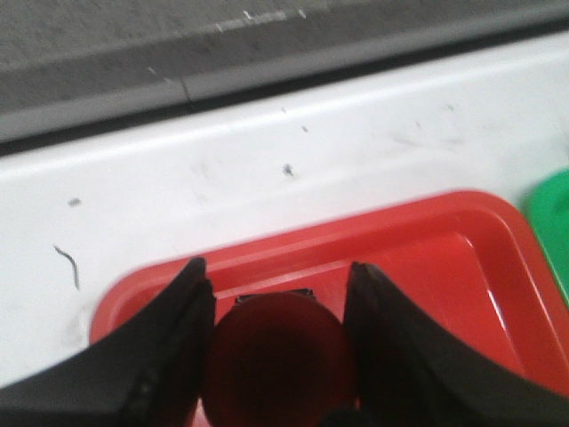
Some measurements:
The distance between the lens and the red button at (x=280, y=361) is ten centimetres.
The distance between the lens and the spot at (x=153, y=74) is twenty-six centimetres.
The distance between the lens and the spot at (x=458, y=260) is twenty-nine centimetres.
